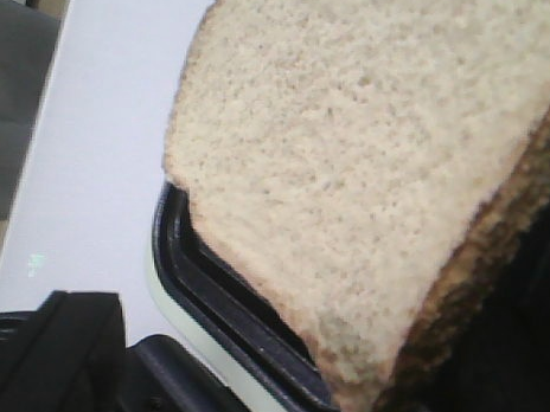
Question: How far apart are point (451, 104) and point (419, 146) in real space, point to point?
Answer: 1.1 cm.

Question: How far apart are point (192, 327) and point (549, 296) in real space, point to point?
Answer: 12.0 cm.

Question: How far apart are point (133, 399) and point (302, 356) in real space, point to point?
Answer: 5.5 cm.

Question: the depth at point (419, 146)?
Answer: 12.7 cm.

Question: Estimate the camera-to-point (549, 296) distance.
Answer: 11.9 cm.

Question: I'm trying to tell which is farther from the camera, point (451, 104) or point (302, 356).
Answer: Point (302, 356).

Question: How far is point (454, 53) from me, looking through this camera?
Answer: 12.4 cm.

